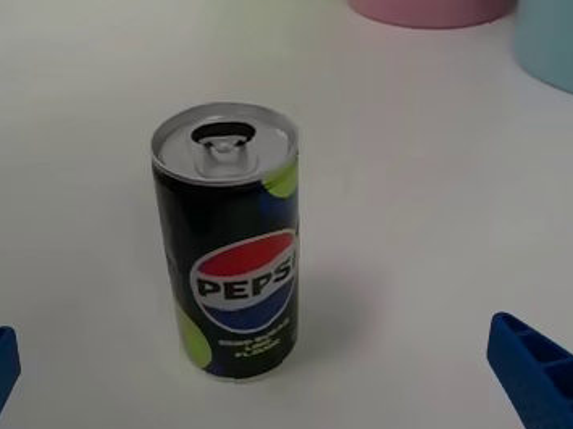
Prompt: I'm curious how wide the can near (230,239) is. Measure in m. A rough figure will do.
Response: 0.05 meters

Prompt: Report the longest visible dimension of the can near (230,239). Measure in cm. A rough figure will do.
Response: 11 centimeters

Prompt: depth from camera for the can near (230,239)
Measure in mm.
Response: 217 millimeters

